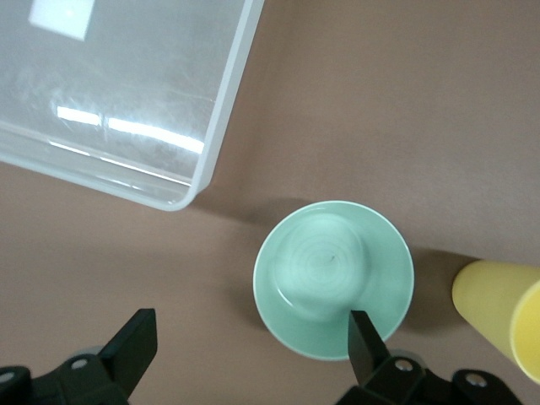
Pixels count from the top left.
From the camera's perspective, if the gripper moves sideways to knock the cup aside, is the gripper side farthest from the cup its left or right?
left
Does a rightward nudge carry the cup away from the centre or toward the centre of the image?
away from the centre
